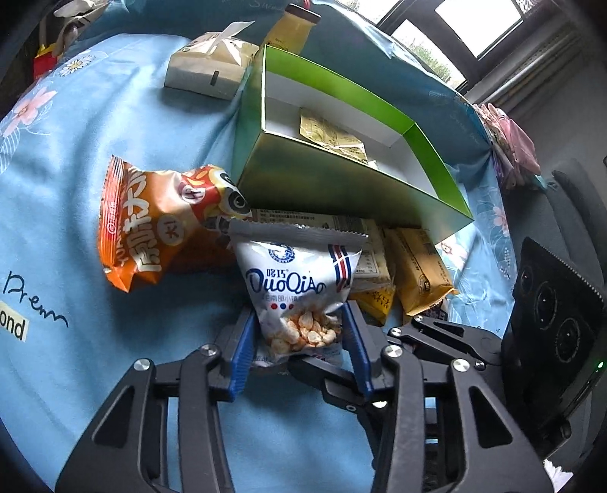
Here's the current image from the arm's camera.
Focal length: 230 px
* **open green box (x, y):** 341,182
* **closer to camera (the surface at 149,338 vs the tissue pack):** surface at 149,338
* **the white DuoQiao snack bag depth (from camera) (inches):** 4.3
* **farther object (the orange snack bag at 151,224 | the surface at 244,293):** surface at 244,293
